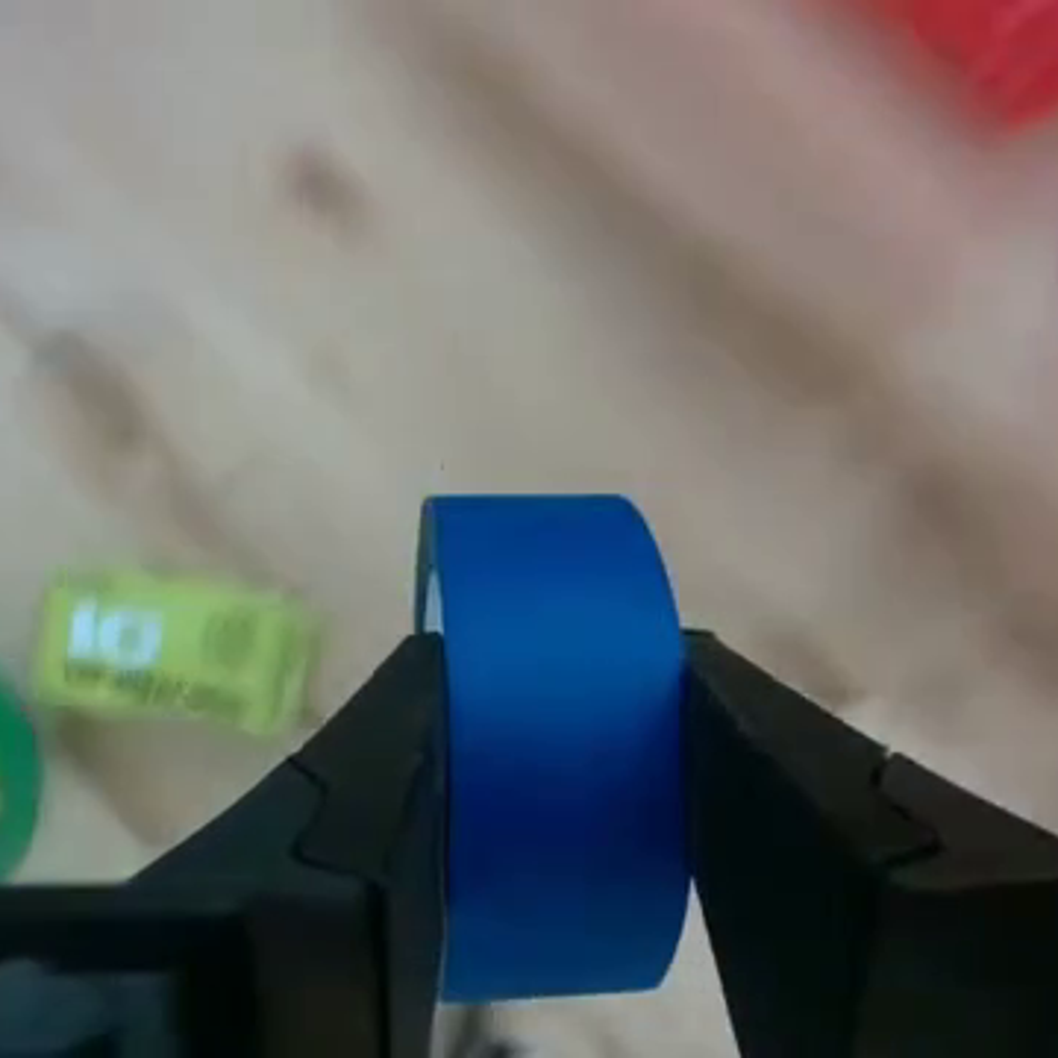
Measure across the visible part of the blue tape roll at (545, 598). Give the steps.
True size: about 5.4 cm
Edges: (540, 496), (575, 995)
Size in the image = sqrt((575 - 540)^2 + (995 - 496)^2) = 500 px
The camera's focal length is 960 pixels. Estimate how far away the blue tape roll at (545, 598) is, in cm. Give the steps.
Depth = focal length * true size / size in the image = 960 * 5.4 / 500 = 10.4 cm
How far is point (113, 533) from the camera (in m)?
0.21
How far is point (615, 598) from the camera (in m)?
0.10
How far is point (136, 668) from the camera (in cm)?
19.2
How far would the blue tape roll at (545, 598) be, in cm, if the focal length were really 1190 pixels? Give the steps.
Depth = focal length * true size / size in the image = 1190 * 5.4 / 500 = 12.9 cm
